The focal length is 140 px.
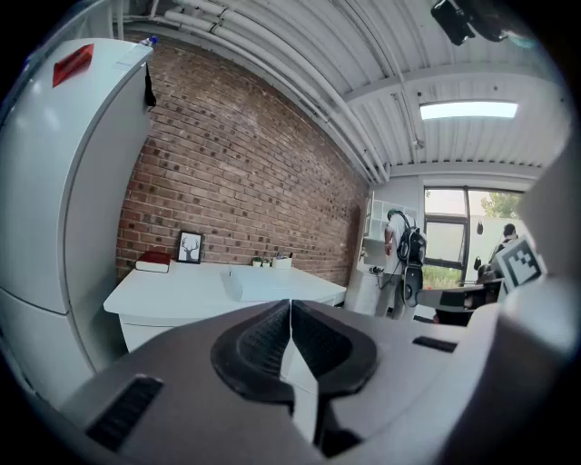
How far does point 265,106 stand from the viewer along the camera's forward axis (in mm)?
1055

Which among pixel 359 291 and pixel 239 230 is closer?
pixel 239 230

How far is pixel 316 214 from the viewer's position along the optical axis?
5.388ft

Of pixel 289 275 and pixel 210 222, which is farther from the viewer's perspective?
pixel 289 275

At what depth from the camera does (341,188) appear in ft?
6.632

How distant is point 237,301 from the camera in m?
0.482

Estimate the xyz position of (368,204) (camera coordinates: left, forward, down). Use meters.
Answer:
(-1.269, 2.043, -0.454)

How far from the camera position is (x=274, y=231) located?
1.255 m

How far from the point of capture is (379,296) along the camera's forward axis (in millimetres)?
1543

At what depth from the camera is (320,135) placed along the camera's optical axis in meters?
1.624

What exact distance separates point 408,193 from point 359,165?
1265 mm

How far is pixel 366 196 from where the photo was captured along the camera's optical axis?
2784mm

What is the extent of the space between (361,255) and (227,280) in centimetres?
213.8

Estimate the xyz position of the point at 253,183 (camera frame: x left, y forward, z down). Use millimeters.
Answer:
(303, 1081, -404)

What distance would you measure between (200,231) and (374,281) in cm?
204.4

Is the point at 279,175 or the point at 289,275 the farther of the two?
the point at 279,175

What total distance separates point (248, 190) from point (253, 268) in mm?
624
